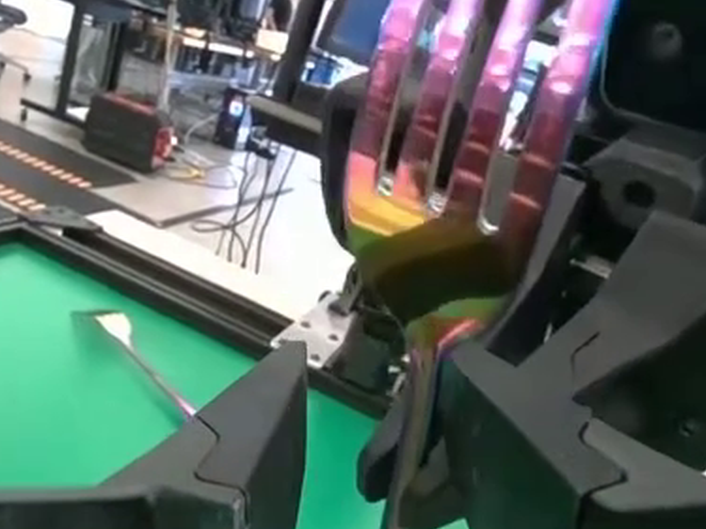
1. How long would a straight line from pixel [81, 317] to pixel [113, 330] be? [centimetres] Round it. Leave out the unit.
5
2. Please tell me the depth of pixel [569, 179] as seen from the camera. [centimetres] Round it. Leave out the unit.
15
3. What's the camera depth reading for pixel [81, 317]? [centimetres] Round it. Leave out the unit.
51
